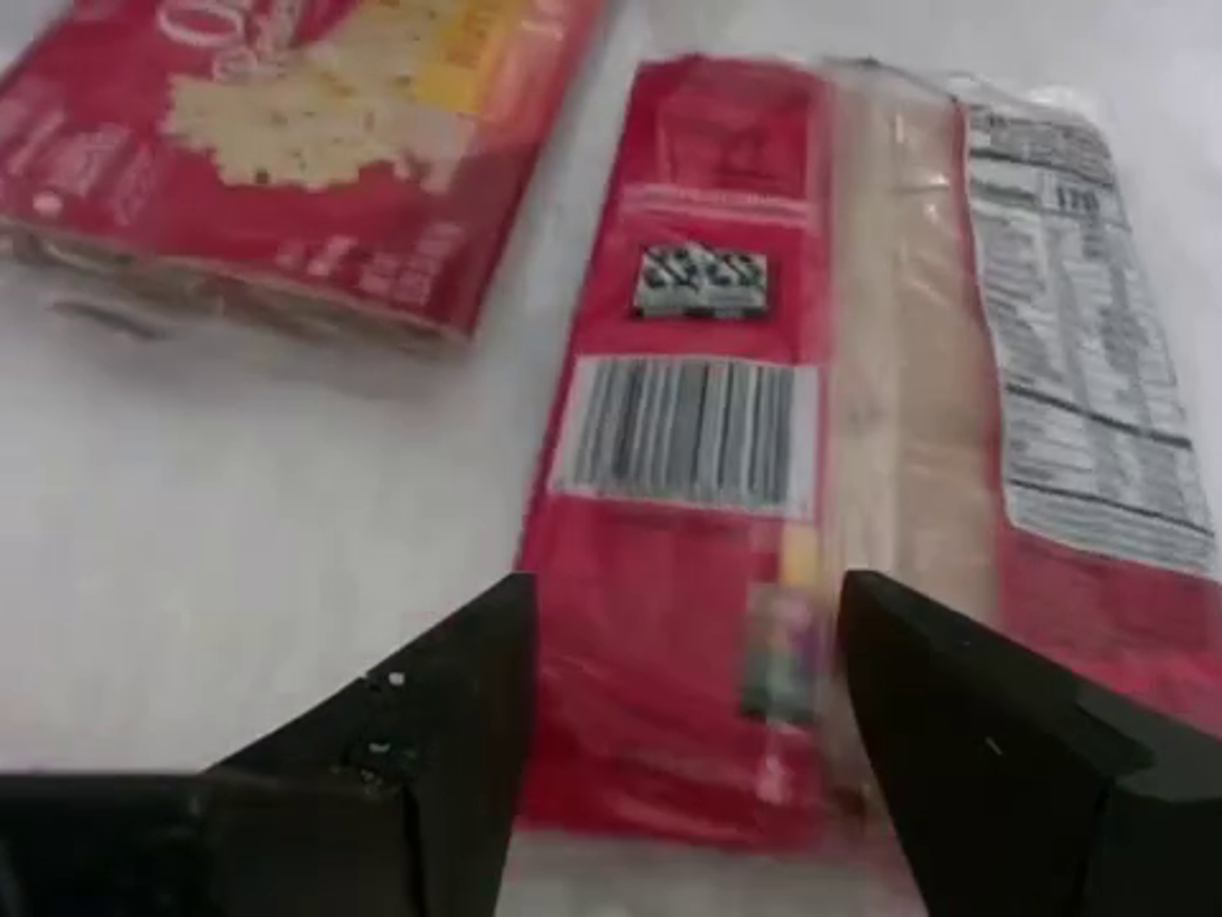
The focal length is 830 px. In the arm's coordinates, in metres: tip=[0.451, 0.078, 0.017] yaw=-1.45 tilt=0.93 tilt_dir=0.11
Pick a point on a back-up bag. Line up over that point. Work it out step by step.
Back-up bag: pixel (668, 727)
Where the gripper would land: (686, 602)
Error right in the image ≈ -0.004 m
Error up in the image ≈ -0.017 m
Image right, in the arm's axes = (cos(yaw), sin(yaw)) = (cos(-1.45), sin(-1.45)) = (0.121, -0.993)
Image up, in the arm's axes = (-sin(yaw), cos(yaw)) = (0.993, 0.121)
Move = error right × image right + error up × image up = -0.004 × (0.121, -0.993) + (-0.017) × (0.993, 0.121) = (-0.017, 0.002) m
Goal = tip + move = (0.451, 0.078) + (-0.017, 0.002) = (0.434, 0.080) m
Distance to move = √((-0.017)² + 0.002²) = 0.017 m
Lined up before moving (within 0.02 m)? 0.017 < 0.02, so yes
